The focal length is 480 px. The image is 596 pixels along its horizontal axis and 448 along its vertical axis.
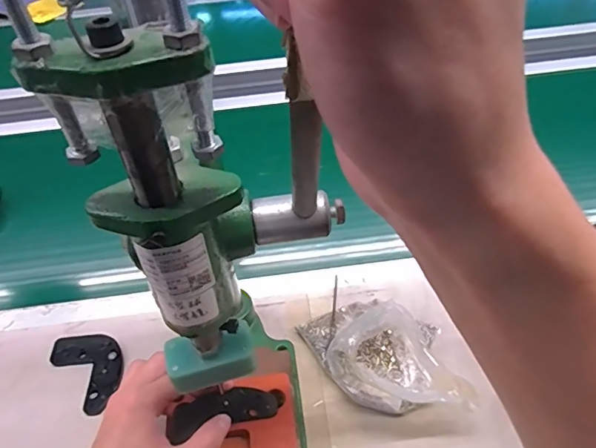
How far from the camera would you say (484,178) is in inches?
4.30

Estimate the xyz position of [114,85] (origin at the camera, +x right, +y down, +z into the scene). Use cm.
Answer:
(-6.8, -5.1, 17.8)

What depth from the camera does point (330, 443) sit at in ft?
1.37

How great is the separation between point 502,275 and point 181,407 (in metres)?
0.34

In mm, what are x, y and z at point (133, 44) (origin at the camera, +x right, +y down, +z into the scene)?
(-63, -69, 185)

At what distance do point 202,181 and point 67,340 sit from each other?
35.1 centimetres

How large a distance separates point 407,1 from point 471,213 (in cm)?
5.2

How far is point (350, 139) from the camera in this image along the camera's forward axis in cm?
10.5

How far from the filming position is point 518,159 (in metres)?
0.11

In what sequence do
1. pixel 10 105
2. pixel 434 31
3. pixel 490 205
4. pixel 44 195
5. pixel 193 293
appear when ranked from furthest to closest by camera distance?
pixel 44 195, pixel 10 105, pixel 193 293, pixel 490 205, pixel 434 31

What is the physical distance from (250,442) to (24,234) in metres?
0.93

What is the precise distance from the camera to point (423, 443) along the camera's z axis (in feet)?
1.36

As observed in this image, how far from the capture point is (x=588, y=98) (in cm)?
103.6

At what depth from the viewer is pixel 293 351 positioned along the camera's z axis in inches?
18.82

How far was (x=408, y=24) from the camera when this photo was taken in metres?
0.09

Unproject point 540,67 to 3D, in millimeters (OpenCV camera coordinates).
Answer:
(479, -309, 948)

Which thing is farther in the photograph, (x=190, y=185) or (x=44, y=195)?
(x=44, y=195)

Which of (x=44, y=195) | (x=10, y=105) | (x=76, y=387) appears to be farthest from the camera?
(x=44, y=195)

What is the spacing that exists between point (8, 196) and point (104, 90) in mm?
999

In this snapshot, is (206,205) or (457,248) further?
(206,205)

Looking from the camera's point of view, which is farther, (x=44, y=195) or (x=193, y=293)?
(x=44, y=195)

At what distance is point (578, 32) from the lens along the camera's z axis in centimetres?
95.6

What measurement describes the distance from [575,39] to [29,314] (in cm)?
105.4
